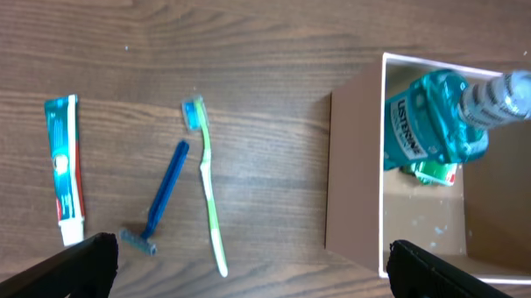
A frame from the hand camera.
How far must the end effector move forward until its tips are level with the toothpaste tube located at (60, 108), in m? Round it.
0.20 metres
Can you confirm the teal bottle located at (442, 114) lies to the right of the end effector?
Yes
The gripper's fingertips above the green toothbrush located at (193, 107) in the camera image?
No
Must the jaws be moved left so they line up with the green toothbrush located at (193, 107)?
Yes
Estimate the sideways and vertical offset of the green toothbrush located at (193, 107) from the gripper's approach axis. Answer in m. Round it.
0.06 metres to the left, then 0.02 metres down
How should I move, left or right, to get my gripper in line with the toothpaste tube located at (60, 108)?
Left
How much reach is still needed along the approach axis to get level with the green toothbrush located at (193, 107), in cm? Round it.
22 centimetres
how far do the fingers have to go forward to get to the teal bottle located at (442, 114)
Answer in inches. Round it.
5 inches
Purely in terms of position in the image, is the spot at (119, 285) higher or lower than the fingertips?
Lower
